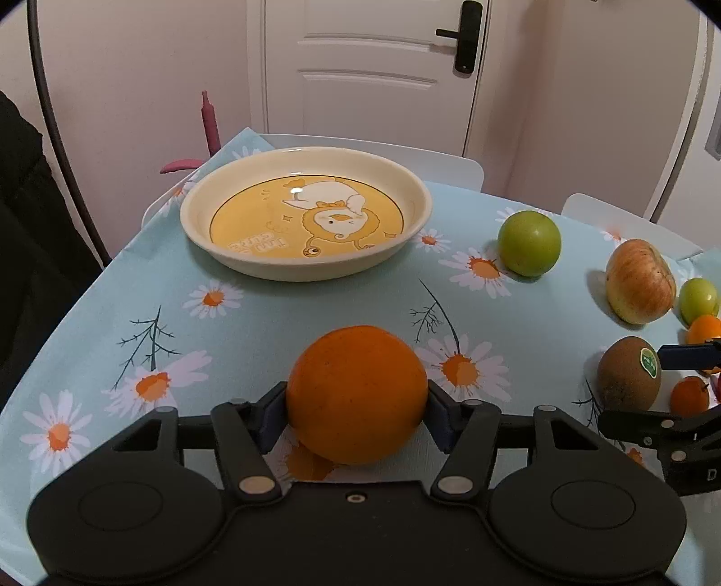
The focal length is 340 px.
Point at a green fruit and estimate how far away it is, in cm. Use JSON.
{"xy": [529, 239], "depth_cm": 22.1}
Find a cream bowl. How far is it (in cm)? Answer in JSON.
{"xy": [369, 171], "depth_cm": 31.5}
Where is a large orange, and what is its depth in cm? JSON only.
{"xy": [356, 393], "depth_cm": 11.7}
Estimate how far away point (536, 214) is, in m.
0.23
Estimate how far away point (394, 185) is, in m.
0.30
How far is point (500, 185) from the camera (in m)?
1.15
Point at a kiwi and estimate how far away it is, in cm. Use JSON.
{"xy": [629, 371], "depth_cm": 14.7}
